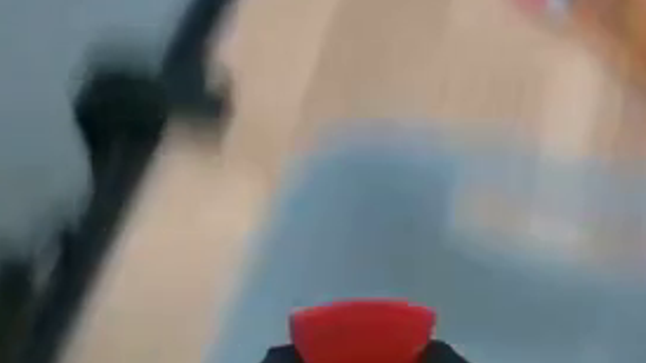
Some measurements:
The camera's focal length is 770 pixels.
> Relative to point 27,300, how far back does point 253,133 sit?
Around 6.0 cm
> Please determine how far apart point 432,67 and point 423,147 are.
Around 12.9 cm
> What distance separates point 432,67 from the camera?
Around 31.9 cm
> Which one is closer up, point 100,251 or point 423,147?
Point 423,147
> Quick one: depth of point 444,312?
Around 25.1 cm
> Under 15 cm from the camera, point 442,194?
No
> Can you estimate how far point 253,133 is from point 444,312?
Around 10.2 cm
